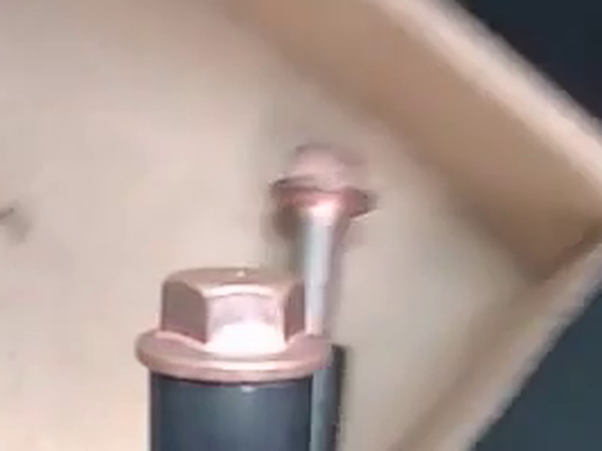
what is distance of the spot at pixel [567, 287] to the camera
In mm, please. Roughly 193 mm from the viewpoint.
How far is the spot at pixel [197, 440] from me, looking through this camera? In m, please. The depth is 0.115 m.
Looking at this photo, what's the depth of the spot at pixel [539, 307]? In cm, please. Maybe 20.0 cm.
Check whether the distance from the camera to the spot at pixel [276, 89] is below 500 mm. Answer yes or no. yes
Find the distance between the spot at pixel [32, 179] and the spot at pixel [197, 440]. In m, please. I'd say 0.122 m.
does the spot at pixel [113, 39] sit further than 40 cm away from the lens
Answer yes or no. no
